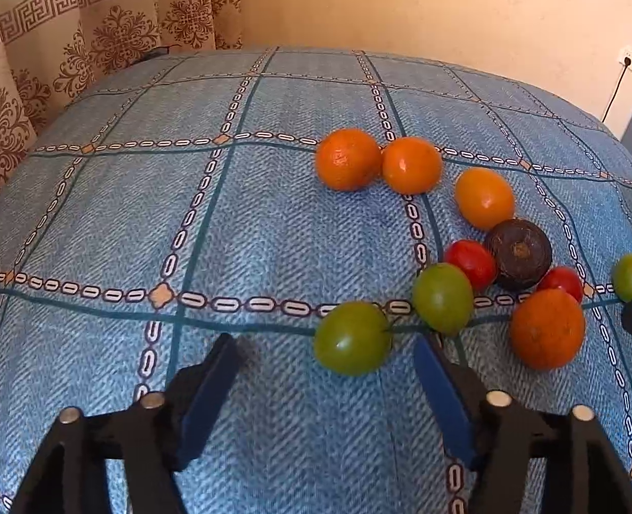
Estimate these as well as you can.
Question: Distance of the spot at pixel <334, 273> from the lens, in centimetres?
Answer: About 14.9 cm

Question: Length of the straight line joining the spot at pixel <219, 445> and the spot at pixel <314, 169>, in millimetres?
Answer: About 164 mm

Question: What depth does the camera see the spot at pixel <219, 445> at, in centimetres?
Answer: About 9.7 cm

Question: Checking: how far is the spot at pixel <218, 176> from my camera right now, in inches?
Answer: About 7.2 in

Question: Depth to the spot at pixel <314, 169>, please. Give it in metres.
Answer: About 0.196 m

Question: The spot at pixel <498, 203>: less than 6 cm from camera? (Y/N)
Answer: N

